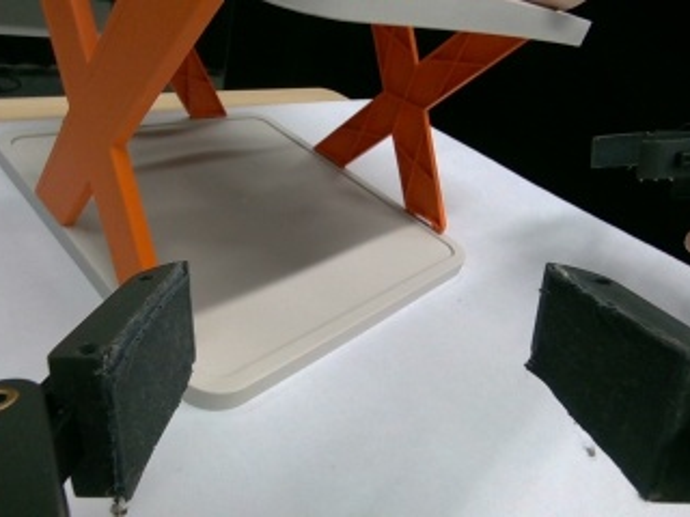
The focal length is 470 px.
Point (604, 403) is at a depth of 0.083m.
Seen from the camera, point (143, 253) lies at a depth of 0.191m.
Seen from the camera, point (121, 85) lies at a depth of 0.165m.
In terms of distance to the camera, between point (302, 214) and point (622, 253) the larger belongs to point (622, 253).
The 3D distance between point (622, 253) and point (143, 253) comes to 0.457m.
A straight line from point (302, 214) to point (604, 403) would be 0.273m long.
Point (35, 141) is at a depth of 0.310m.
